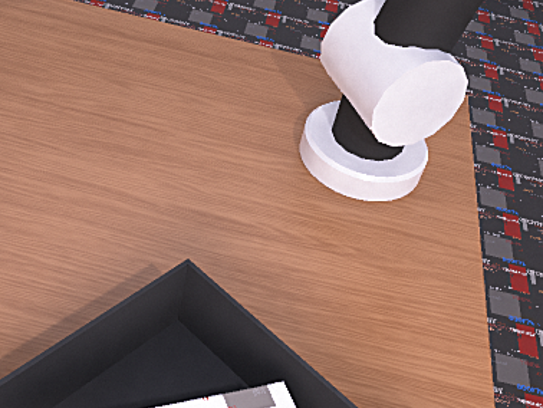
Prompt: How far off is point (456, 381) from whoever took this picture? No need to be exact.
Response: I'd estimate 67 centimeters.

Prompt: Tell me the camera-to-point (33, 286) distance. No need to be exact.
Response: 65 centimeters or so.

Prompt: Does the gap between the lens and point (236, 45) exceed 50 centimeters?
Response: yes

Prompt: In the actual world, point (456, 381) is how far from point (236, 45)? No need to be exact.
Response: Close to 51 centimeters.

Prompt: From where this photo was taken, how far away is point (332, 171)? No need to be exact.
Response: Depth: 80 centimeters.

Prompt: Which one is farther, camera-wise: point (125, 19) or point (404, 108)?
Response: Point (125, 19) is further.

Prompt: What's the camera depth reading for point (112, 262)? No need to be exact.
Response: 69 centimeters, roughly.

